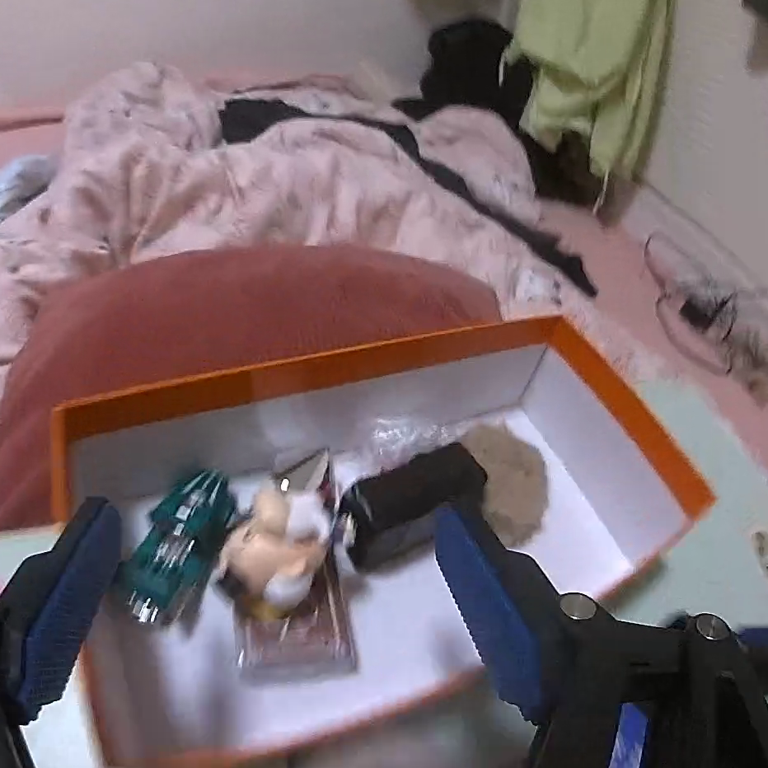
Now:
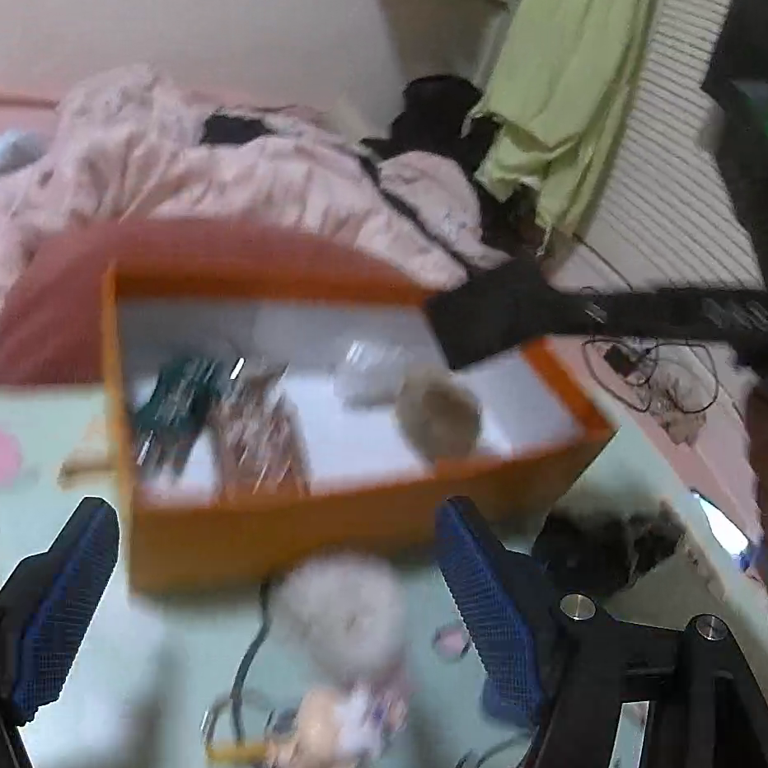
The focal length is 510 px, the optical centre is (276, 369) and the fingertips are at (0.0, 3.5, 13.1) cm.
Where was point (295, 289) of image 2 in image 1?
[307, 372]
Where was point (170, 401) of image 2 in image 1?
[171, 538]
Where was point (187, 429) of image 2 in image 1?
[194, 573]
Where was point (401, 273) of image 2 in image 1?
[446, 286]
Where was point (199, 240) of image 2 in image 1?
[201, 296]
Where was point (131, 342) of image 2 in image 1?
[115, 472]
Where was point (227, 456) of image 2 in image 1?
[245, 605]
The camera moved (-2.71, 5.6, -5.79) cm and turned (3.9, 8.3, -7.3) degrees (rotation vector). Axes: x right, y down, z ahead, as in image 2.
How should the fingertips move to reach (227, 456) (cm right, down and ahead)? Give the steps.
Match in image 1: (245, 605)
Lens distortion: too large to triangulate
Depth by eye ≈ 20.5 cm
Right of the camera = (x - centre x) × depth / focal length = (227 - 276) × 20.5 / 510 = -2.0 cm
Down from the camera = (y - centre y) × depth / focal length = (456 - 369) × 20.5 / 510 = 3.5 cm
Offset = (right, down, depth) - fingertips = (-2.0, 3.5, 20.5) - (0.0, 3.5, 13.1) = (-2.0, 0.0, 7.4) cm
If I closed now, would that point be between the fingertips? no
